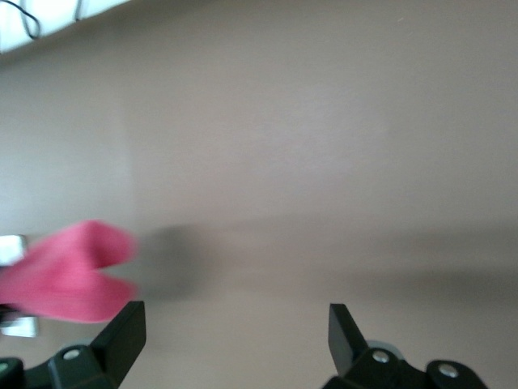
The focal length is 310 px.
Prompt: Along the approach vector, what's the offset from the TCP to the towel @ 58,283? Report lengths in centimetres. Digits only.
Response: 21.2

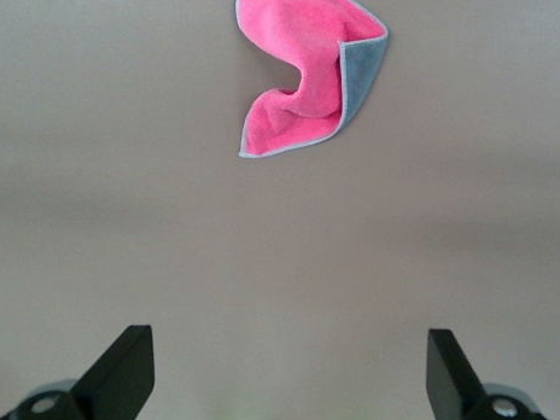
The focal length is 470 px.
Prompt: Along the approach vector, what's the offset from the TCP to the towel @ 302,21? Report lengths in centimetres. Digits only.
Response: 36.2

